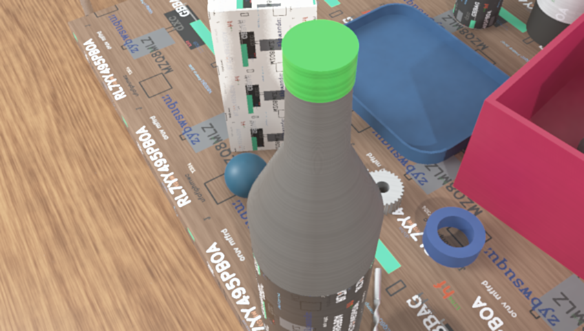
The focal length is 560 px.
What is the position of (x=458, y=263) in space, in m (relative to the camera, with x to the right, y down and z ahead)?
(0.144, 0.085, 0.481)

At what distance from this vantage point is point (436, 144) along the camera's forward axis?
0.57 meters

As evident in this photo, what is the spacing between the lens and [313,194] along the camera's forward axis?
0.866ft

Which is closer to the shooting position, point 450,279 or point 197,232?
point 450,279

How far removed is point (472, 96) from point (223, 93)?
0.914 feet

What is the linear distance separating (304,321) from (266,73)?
0.744ft

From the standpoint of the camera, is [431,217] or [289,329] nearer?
[289,329]

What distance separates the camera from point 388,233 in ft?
1.67

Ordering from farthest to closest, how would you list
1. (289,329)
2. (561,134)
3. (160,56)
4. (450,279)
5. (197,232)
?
(160,56) > (561,134) > (197,232) > (450,279) > (289,329)

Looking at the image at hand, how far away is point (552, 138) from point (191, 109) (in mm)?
360

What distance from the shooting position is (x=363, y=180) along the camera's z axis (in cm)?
27.9

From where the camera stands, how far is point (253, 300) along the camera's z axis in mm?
473

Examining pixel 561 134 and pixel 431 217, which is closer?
pixel 431 217

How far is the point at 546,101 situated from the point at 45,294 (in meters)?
1.08

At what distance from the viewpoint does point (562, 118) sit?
0.58 m

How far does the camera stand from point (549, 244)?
48.5cm

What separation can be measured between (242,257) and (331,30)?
0.31 metres

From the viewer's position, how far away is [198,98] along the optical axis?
615 mm

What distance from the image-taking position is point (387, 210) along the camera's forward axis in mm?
514

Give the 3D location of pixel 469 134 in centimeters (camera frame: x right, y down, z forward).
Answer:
(17.7, -3.1, 55.5)

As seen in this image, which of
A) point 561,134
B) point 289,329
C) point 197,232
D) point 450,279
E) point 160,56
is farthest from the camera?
point 160,56

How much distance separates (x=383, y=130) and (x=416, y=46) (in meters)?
0.15

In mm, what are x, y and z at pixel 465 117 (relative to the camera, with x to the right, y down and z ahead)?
(184, -51, 588)
